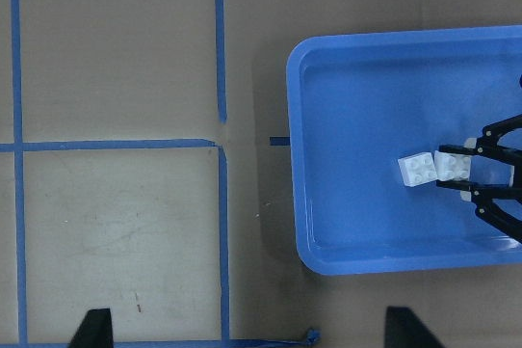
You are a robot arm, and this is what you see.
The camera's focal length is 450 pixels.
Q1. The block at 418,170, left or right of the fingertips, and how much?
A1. Just about 21.5 cm right.

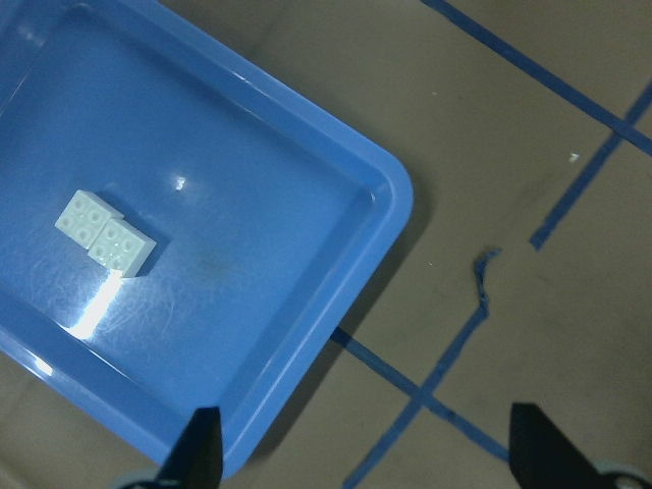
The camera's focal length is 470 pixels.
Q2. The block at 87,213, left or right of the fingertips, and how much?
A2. Just about 18.8 cm left.

